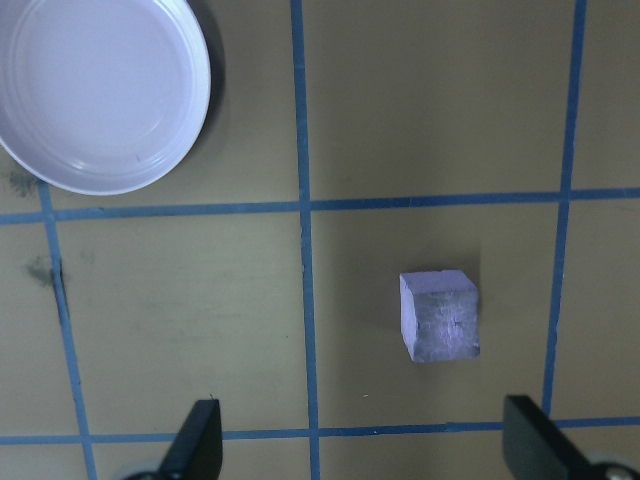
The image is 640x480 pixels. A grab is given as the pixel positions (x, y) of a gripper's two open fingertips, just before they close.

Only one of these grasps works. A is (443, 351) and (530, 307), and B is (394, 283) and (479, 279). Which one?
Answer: B

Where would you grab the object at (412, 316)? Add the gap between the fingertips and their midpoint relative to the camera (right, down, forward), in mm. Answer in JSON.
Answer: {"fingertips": [[394, 315], [480, 310]], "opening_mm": 78, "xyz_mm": [102, 69, 421]}

